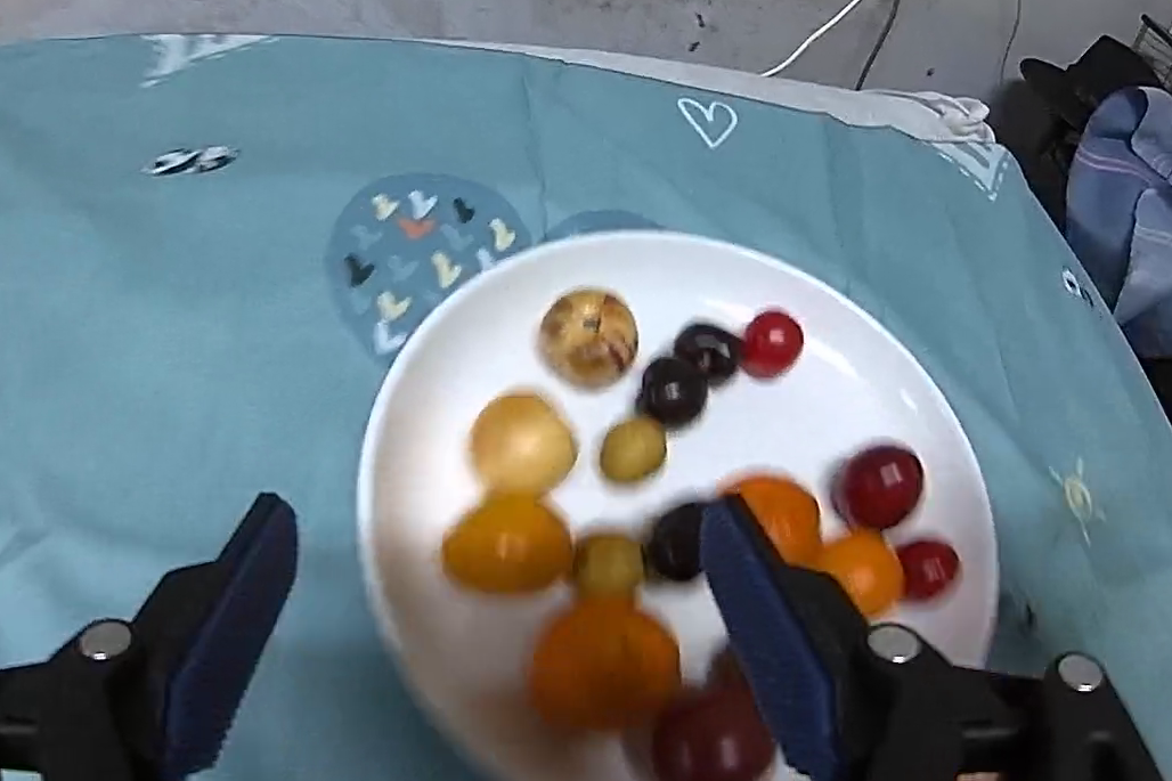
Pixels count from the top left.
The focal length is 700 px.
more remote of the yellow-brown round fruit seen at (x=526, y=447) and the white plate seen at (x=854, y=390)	The white plate
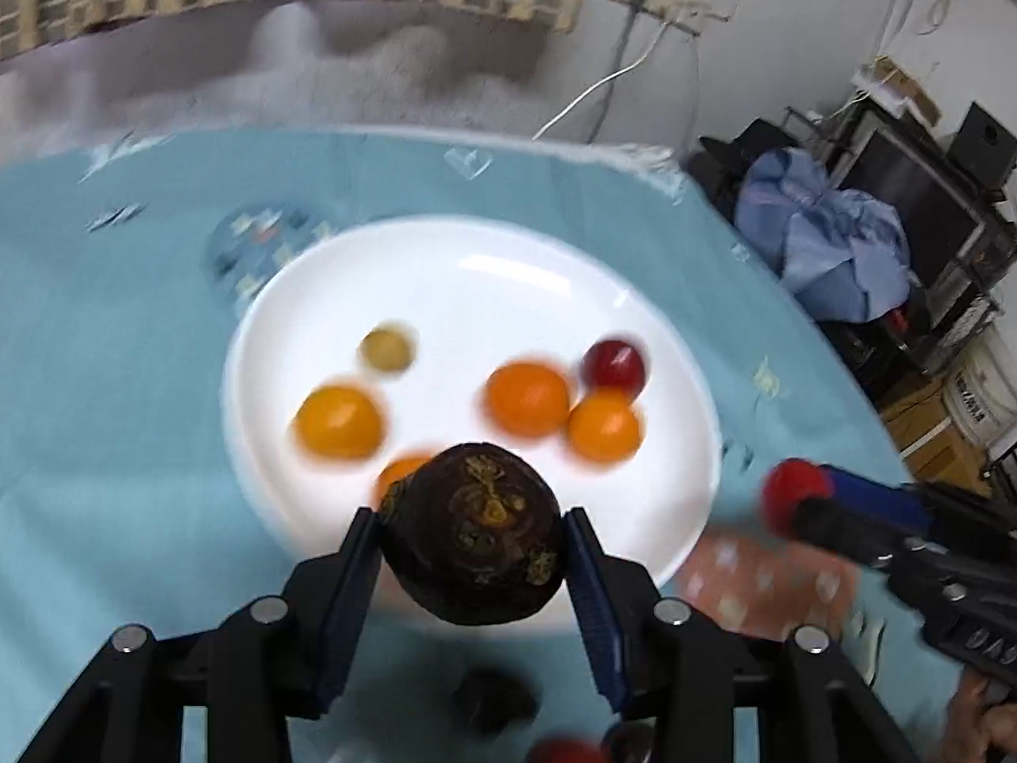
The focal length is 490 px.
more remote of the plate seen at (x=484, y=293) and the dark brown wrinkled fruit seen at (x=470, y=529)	The plate
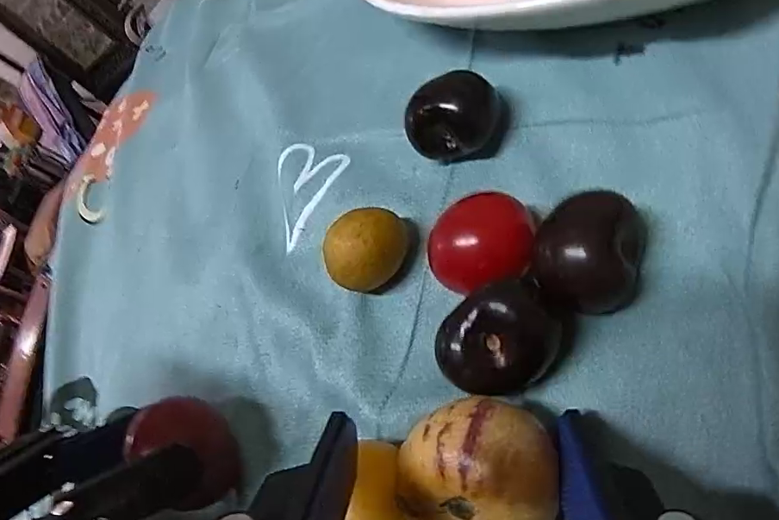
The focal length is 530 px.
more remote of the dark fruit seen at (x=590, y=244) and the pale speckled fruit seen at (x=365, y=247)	The pale speckled fruit
